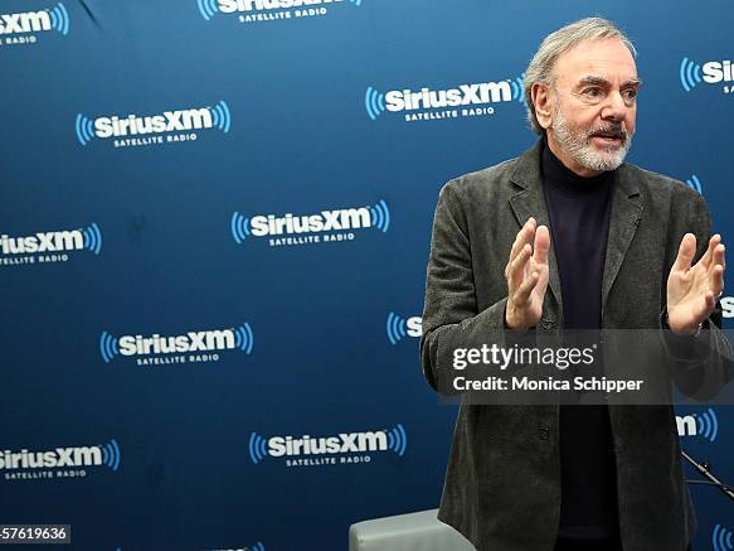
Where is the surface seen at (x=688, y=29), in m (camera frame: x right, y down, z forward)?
(1.28, -0.98, 3.43)

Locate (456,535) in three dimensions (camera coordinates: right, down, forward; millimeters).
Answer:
(313, 908, 3011)

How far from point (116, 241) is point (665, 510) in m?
2.68

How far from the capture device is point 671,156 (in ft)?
11.4

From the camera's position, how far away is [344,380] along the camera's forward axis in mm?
3633

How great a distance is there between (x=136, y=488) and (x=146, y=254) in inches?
40.3

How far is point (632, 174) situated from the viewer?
188 centimetres

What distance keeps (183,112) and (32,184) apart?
2.45 feet

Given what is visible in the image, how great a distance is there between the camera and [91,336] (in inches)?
147

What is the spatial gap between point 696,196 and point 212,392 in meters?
2.41

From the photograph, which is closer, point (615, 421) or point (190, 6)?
point (615, 421)

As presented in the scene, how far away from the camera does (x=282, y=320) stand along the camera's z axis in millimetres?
3649

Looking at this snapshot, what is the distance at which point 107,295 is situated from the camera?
3727mm

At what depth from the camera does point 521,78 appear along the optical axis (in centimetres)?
352

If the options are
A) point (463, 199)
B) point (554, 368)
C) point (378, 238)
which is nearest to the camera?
point (554, 368)

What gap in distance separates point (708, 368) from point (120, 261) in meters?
2.71

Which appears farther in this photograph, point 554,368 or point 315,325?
point 315,325

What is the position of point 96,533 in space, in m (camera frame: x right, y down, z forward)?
(-1.19, 1.14, 3.80)

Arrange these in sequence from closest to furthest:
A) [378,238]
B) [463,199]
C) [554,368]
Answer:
1. [554,368]
2. [463,199]
3. [378,238]

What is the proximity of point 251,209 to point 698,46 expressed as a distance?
1.93m

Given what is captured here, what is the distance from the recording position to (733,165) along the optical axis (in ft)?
11.3

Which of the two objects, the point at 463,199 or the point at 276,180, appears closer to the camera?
the point at 463,199

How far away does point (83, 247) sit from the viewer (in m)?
3.73
